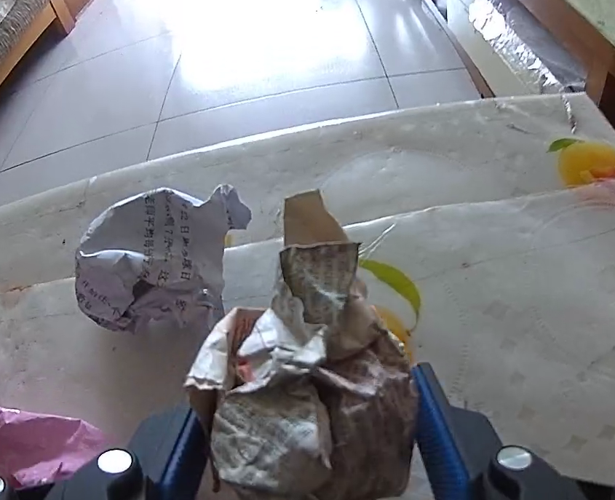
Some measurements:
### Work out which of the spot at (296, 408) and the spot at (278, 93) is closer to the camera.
The spot at (296, 408)

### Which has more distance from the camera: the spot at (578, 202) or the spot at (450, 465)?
The spot at (578, 202)

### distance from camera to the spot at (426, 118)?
0.243 metres

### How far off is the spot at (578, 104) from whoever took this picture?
0.232 metres

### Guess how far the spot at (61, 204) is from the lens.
0.262 metres

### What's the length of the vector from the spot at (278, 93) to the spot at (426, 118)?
0.889 metres

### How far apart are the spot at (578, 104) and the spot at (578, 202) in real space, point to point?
0.088 metres

